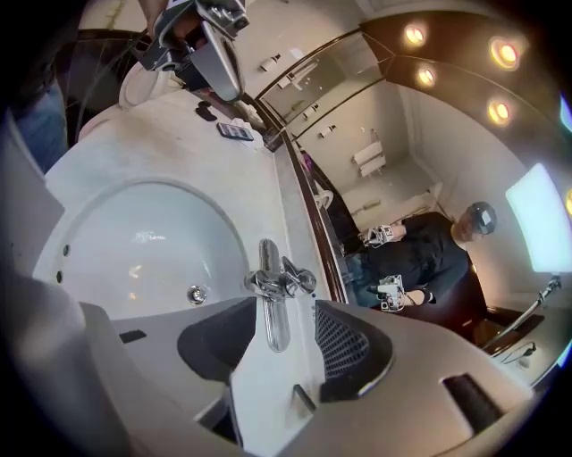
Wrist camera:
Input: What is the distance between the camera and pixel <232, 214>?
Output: Pixel <232, 214> sits about 0.319 m away.
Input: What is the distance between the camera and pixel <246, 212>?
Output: Pixel <246, 212> sits about 0.360 m away.
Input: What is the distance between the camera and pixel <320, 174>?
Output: Pixel <320, 174> sits about 1.540 m away.
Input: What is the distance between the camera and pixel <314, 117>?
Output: Pixel <314, 117> sits about 1.016 m away.
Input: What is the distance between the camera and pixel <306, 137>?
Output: Pixel <306, 137> sits about 1.160 m away.
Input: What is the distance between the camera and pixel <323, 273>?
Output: Pixel <323, 273> sits about 0.321 m away.
